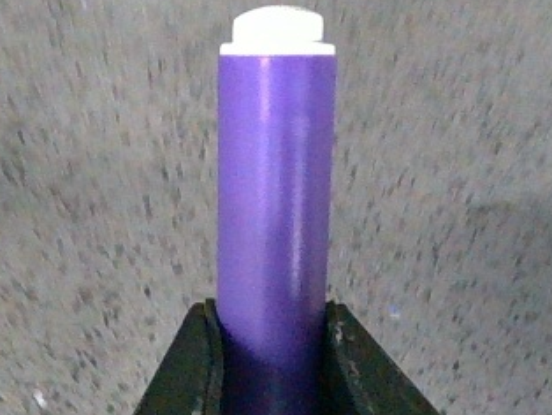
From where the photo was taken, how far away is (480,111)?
0.224m

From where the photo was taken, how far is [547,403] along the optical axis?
0.215 m

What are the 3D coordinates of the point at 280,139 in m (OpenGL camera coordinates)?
(0.000, 0.008, -0.087)

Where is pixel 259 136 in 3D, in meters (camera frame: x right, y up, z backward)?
(-0.002, 0.009, -0.087)

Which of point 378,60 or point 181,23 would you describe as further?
point 378,60

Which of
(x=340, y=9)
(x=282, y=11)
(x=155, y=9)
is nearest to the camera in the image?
(x=282, y=11)

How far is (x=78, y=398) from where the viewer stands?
16.4cm

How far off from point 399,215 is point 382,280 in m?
0.020

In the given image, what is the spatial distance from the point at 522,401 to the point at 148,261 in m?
0.117

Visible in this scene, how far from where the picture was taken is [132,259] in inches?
6.83

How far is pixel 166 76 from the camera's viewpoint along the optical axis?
0.607 ft

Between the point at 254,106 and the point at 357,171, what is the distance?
119 mm

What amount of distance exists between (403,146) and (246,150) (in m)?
0.129

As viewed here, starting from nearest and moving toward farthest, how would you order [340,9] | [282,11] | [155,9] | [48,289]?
[282,11] < [48,289] < [155,9] < [340,9]

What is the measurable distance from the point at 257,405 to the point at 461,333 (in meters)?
0.129

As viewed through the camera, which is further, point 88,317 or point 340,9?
point 340,9

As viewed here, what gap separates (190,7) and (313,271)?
0.121 metres

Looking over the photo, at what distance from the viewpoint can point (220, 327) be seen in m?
0.094

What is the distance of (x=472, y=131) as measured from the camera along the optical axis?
0.221 meters

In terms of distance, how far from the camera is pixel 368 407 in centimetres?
7.9

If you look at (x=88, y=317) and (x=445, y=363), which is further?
(x=445, y=363)

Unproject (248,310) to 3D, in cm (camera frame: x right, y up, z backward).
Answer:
(-0.4, -1.3, -9.1)

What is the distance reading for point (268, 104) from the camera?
87 mm
